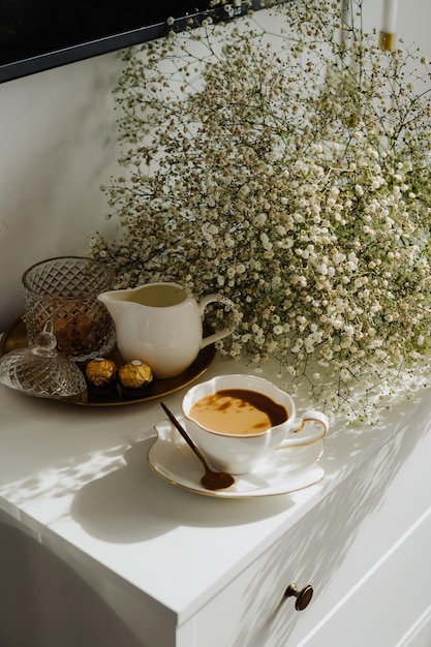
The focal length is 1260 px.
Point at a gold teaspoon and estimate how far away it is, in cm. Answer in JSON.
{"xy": [209, 473], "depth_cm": 110.0}
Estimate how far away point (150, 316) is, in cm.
120.1
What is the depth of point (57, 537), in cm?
105.1
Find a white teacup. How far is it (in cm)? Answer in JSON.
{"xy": [252, 441], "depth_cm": 107.4}
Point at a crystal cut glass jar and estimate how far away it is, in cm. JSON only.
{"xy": [70, 305], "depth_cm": 124.5}
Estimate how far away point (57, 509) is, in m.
1.077
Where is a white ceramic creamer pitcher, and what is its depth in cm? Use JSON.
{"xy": [161, 325], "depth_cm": 120.5}
